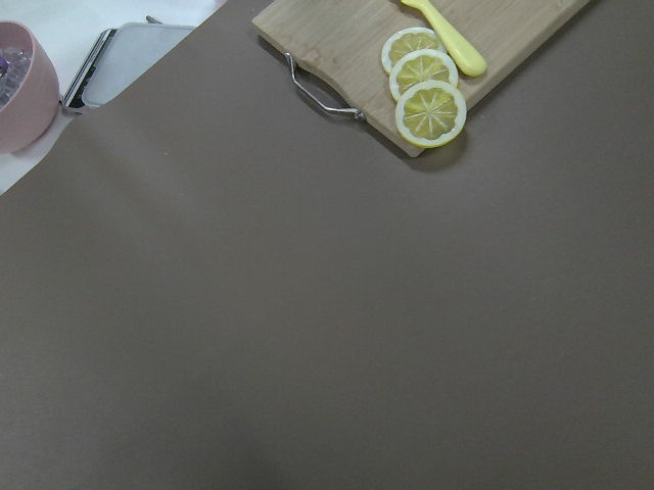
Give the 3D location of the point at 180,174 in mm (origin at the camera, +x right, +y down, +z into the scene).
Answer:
(-145, -73, 468)

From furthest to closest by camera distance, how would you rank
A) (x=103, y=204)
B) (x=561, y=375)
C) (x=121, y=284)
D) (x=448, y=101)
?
(x=103, y=204)
(x=121, y=284)
(x=448, y=101)
(x=561, y=375)

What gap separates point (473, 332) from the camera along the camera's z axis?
1.134ft

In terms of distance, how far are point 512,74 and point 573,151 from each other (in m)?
0.091

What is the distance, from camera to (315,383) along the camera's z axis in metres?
0.362

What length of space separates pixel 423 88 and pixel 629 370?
26.0cm

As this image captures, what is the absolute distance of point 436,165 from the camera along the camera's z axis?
1.313ft

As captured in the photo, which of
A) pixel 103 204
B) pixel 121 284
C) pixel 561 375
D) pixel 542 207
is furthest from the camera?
pixel 103 204

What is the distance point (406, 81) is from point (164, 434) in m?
0.354

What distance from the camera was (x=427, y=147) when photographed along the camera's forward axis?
39.0 centimetres

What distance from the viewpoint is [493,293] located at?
352 mm

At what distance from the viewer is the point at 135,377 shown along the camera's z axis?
402mm

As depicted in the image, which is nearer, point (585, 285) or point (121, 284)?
point (585, 285)

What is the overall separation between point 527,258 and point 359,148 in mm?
171

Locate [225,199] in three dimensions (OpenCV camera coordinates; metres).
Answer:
(-0.095, -0.045, 0.444)

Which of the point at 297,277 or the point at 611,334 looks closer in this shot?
the point at 611,334

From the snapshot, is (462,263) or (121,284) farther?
(121,284)

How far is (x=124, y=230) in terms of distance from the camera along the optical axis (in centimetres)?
46.0

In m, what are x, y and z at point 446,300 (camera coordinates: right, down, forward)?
(0.089, 0.040, 0.359)

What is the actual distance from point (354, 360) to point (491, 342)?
10.1cm

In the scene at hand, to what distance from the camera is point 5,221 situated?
1.656 ft

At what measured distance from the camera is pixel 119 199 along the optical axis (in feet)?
1.561

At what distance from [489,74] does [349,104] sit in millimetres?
122
